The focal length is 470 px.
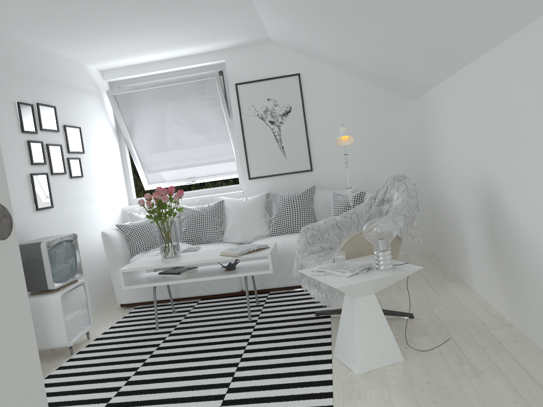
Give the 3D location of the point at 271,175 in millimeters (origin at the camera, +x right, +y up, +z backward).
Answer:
(-3, 316, -5240)

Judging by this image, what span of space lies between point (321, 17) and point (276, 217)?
1.99m

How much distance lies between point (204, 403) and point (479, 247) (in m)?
2.15

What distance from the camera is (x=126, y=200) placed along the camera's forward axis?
5.56 m

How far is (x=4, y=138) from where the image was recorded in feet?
11.7

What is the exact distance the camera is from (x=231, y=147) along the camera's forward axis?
18.5 feet

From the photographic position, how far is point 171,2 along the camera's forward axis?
3.58m

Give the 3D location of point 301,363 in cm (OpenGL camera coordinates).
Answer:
(17, -92, -271)

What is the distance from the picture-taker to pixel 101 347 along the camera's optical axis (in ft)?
11.4

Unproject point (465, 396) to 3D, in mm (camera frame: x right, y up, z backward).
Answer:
(876, -871, -2119)

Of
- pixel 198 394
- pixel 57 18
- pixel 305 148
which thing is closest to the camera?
pixel 198 394

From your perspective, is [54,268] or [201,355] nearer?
[201,355]

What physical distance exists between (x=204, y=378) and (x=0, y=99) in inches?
103

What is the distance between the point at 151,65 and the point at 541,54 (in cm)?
420

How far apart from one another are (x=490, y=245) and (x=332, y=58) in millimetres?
2454

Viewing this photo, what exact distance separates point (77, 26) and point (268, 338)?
2.88 m

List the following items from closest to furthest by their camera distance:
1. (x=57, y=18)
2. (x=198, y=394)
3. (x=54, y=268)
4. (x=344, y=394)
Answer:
(x=344, y=394), (x=198, y=394), (x=54, y=268), (x=57, y=18)

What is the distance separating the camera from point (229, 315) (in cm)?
381

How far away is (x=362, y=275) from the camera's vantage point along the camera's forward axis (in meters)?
2.45

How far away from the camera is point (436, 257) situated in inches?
188

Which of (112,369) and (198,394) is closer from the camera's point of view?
(198,394)

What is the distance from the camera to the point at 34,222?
3.81m

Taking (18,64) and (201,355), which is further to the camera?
(18,64)
